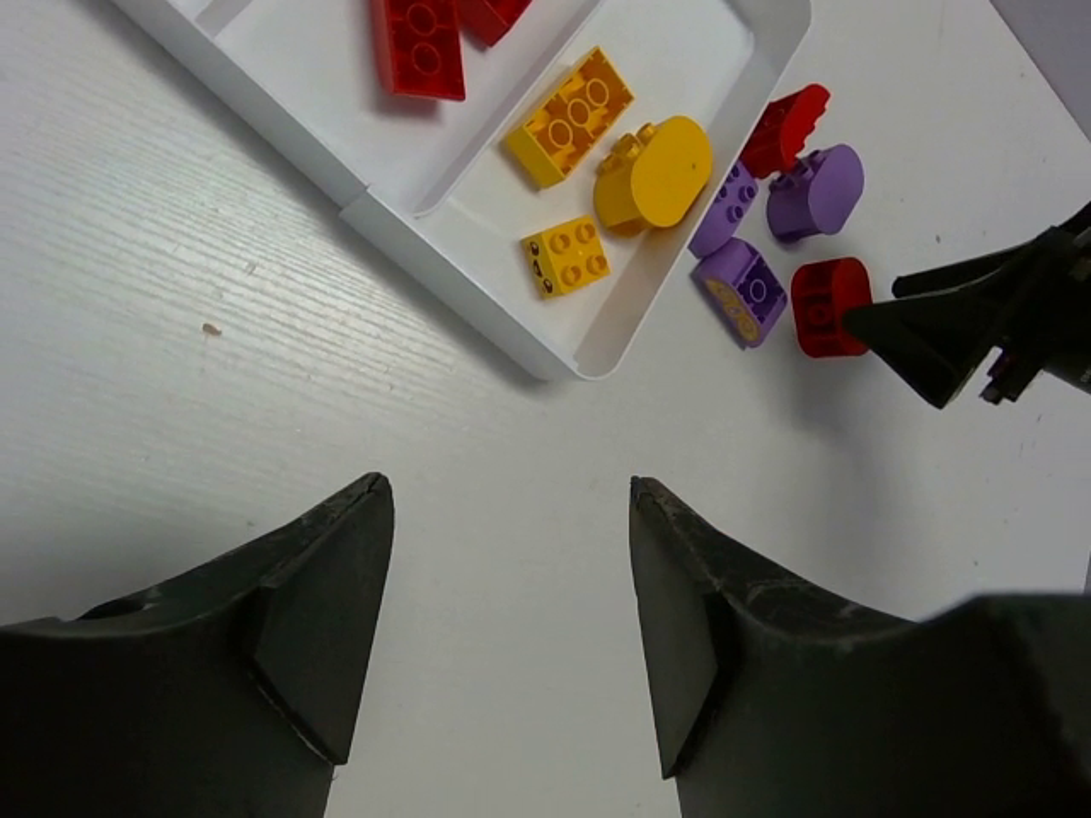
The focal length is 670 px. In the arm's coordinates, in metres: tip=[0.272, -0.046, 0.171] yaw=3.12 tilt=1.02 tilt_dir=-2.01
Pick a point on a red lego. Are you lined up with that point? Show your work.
Red lego: pixel (418, 46)
Spot straight below the gripper: (315, 456)
Error right in the picture ≈ 0.031 m
Error up in the picture ≈ 0.171 m
Picture right, in the arm's axes = (cos(yaw), sin(yaw)) = (cos(3.12), sin(3.12)) = (-1.000, 0.022)
Picture up, in the arm's axes = (-sin(yaw), cos(yaw)) = (-0.022, -1.000)
Move = error right × picture right + error up × picture up = 0.031 × (-1.000, 0.022) + 0.171 × (-0.022, -1.000) = (-0.035, -0.170) m
Goal = tip + move = (0.272, -0.046) + (-0.035, -0.170) = (0.237, -0.216) m
Length of the move = √((-0.035)² + (-0.170)²) = 0.174 m
Lined up (within 0.02 m)? 0.174 ≥ 0.02, so no
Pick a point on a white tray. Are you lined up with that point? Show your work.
White tray: pixel (418, 171)
Spot straight below the gripper: (315, 456)
Error right in the picture ≈ 0.042 m
Error up in the picture ≈ 0.128 m
Picture right, in the arm's axes = (cos(yaw), sin(yaw)) = (cos(3.12), sin(3.12)) = (-1.000, 0.022)
Picture up, in the arm's axes = (-sin(yaw), cos(yaw)) = (-0.022, -1.000)
Move = error right × picture right + error up × picture up = 0.042 × (-1.000, 0.022) + 0.128 × (-0.022, -1.000) = (-0.045, -0.127) m
Goal = tip + move = (0.272, -0.046) + (-0.045, -0.127) = (0.227, -0.173) m
Length of the move = √((-0.045)² + (-0.127)²) = 0.135 m
Lined up (within 0.02 m)? 0.135 ≥ 0.02, so no
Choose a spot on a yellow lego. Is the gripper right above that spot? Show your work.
Yellow lego: pixel (551, 144)
Spot straight below the gripper: (315, 456)
Error right in the picture ≈ 0.099 m
Error up in the picture ≈ 0.145 m
Picture right, in the arm's axes = (cos(yaw), sin(yaw)) = (cos(3.12), sin(3.12)) = (-1.000, 0.022)
Picture up, in the arm's axes = (-sin(yaw), cos(yaw)) = (-0.022, -1.000)
Move = error right × picture right + error up × picture up = 0.099 × (-1.000, 0.022) + 0.145 × (-0.022, -1.000) = (-0.102, -0.143) m
Goal = tip + move = (0.272, -0.046) + (-0.102, -0.143) = (0.170, -0.189) m
Length of the move = √((-0.102)² + (-0.143)²) = 0.176 m
Lined up (within 0.02 m)? 0.176 ≥ 0.02, so no
